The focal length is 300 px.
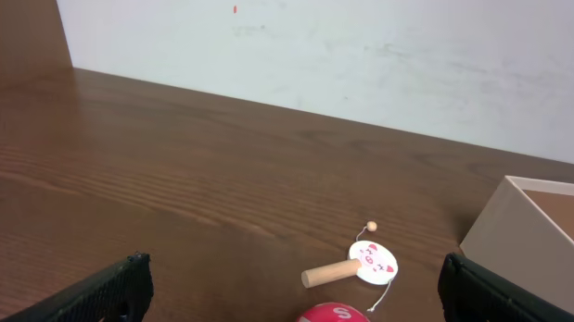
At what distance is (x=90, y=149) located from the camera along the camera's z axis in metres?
0.410

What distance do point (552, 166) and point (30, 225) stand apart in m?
0.796

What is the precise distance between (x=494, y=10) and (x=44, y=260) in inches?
25.90

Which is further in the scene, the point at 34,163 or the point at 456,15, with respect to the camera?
the point at 456,15

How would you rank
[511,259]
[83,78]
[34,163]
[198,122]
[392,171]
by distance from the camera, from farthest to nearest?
1. [83,78]
2. [198,122]
3. [392,171]
4. [34,163]
5. [511,259]

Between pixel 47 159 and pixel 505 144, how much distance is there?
75.0 centimetres

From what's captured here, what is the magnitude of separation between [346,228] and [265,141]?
210mm

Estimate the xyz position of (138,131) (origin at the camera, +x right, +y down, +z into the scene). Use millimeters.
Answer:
(-227, -45, 464)

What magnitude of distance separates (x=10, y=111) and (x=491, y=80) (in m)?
0.786

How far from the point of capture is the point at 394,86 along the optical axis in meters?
0.553

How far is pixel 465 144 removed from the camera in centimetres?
58.3

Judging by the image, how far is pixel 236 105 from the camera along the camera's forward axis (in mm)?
597

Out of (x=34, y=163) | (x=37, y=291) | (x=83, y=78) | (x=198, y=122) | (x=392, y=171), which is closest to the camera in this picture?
(x=37, y=291)

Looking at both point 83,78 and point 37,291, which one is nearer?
point 37,291

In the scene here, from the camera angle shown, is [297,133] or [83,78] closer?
[297,133]

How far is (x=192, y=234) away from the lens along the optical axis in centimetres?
30.9

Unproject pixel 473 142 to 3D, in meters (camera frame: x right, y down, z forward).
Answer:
(0.366, -0.035, 0.581)

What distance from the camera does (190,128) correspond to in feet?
1.630

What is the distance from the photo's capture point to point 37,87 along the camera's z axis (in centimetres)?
55.0

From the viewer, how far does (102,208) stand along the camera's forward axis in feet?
1.058

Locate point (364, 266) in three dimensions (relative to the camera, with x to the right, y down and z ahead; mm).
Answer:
(76, 103, 293)

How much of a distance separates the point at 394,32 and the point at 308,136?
0.749 ft

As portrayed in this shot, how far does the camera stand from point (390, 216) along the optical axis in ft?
1.231
